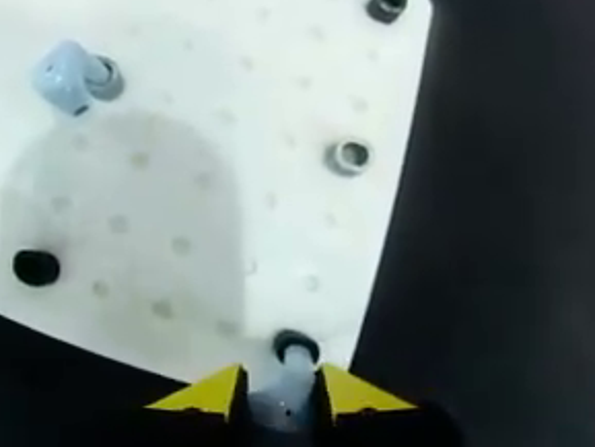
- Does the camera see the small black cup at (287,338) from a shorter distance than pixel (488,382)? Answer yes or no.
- yes
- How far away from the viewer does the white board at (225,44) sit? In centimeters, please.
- 13.1 centimeters
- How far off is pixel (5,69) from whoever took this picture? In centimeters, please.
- 11.6 centimeters
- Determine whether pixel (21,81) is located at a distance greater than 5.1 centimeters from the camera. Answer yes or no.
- yes
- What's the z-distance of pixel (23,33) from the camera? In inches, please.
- 4.7 inches
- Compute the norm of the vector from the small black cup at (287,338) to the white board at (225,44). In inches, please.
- 3.7 inches
